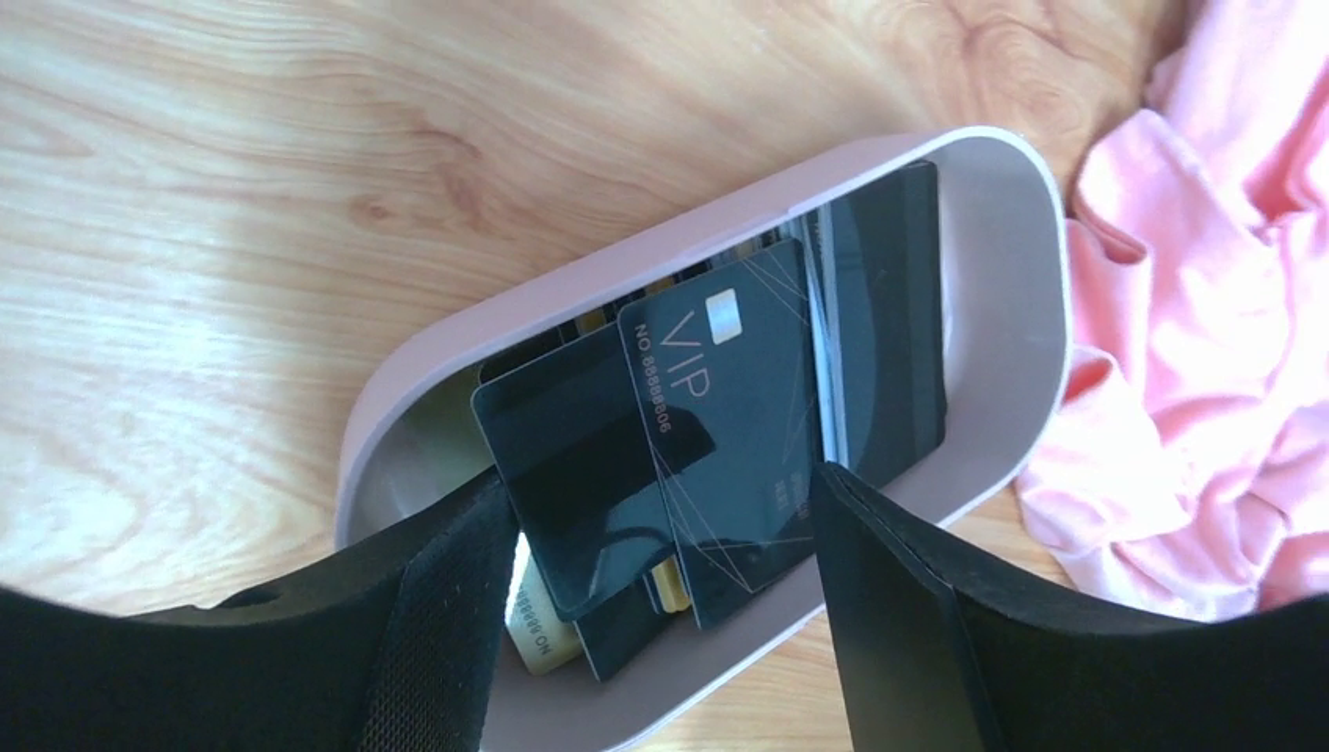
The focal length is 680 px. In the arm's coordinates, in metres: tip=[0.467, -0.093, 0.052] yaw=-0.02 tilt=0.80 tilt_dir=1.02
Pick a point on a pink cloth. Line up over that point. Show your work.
Pink cloth: pixel (1174, 481)
Where the gripper would land: (670, 465)
Offset right in the image ≈ 0.235 m
Offset up in the image ≈ -0.043 m
Image right, in the arm's axes = (cos(yaw), sin(yaw)) = (cos(-0.02), sin(-0.02)) = (1.000, -0.020)
Image up, in the arm's axes = (-sin(yaw), cos(yaw)) = (0.020, 1.000)
Move = offset right * image right + offset up * image up = 0.235 * (1.000, -0.020) + (-0.043) * (0.020, 1.000) = (0.234, -0.048) m
Goal = tip + move = (0.467, -0.093) + (0.234, -0.048) = (0.701, -0.141) m
Length of the move = sqrt(0.234^2 + (-0.048)^2) = 0.239 m
Lined up before moving (within 0.02 m)? 0.239 >= 0.02, so no
